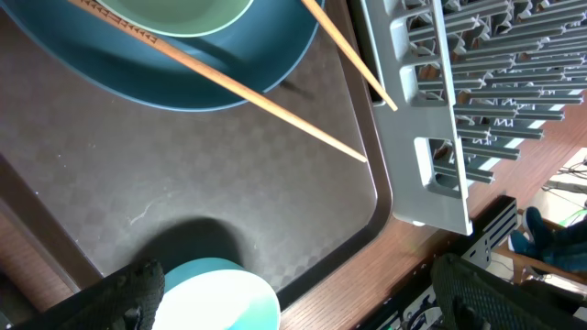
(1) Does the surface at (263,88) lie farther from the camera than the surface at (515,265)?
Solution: No
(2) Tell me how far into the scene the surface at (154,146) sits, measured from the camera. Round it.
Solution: 23 cm
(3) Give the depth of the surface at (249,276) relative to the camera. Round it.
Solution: 24 cm
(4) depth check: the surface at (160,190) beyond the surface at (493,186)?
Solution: No
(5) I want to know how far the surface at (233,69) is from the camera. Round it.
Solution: 24 cm
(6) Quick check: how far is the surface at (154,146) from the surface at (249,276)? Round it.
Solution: 13 cm
